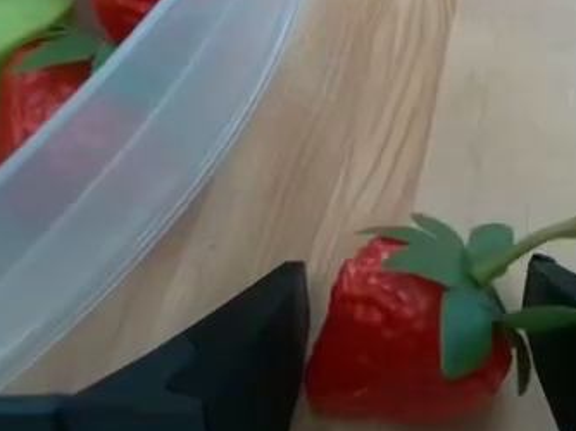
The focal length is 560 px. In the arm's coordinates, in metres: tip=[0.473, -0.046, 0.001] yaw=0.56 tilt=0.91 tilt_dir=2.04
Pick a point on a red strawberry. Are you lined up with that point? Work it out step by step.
Red strawberry: at (416, 330)
Where the gripper would land if it went straight down: (410, 285)
Error right in the image ≈ -0.003 m
Error up in the image ≈ -0.014 m
Image right, in the arm's axes = (cos(yaw), sin(yaw)) = (cos(0.56), sin(0.56)) = (0.847, 0.531)
Image up, in the arm's axes = (-sin(yaw), cos(yaw)) = (-0.531, 0.847)
Move = error right × image right + error up × image up = -0.003 × (0.847, 0.531) + (-0.014) × (-0.531, 0.847) = (0.005, -0.013) m
Goal = tip + move = (0.473, -0.046) + (0.005, -0.013) = (0.478, -0.059) m
Length of the move = √(0.005² + (-0.013)²) = 0.014 m
Lined up (within 0.02 m)? 0.014 < 0.02, so yes
